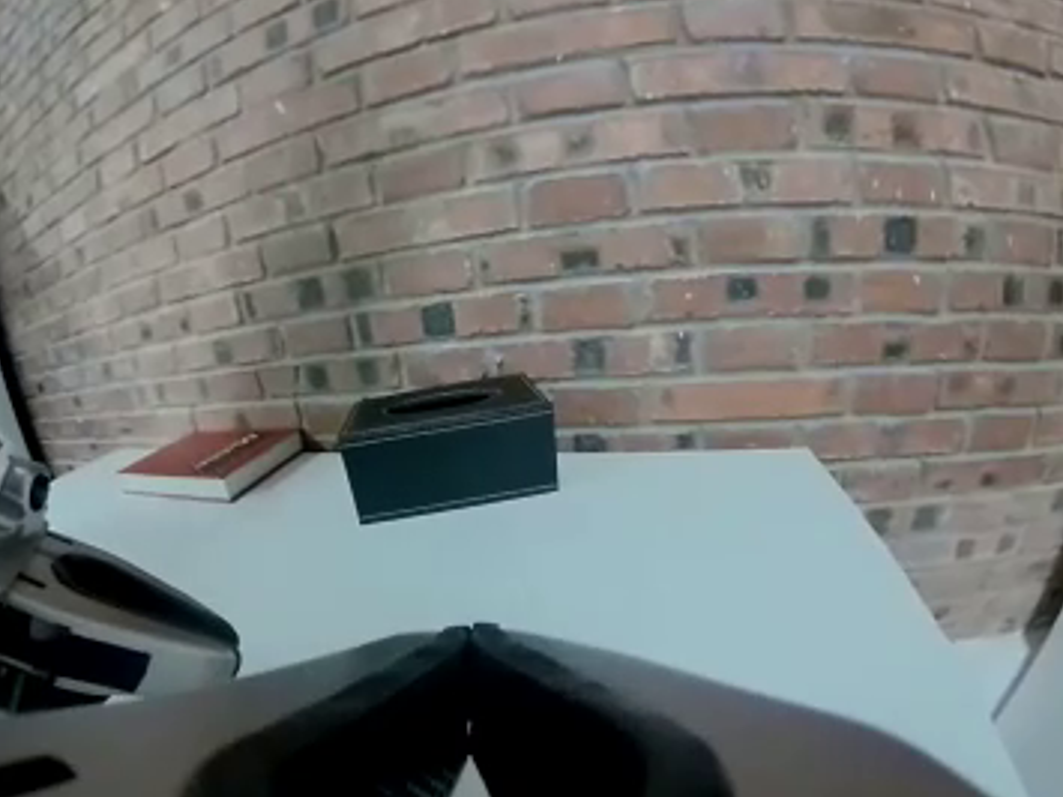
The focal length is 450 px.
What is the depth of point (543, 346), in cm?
51.0
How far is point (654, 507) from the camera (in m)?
0.388
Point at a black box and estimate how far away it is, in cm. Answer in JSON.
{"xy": [456, 444], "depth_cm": 40.9}
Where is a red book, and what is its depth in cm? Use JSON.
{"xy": [211, 468], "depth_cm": 53.2}
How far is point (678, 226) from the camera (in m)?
0.430
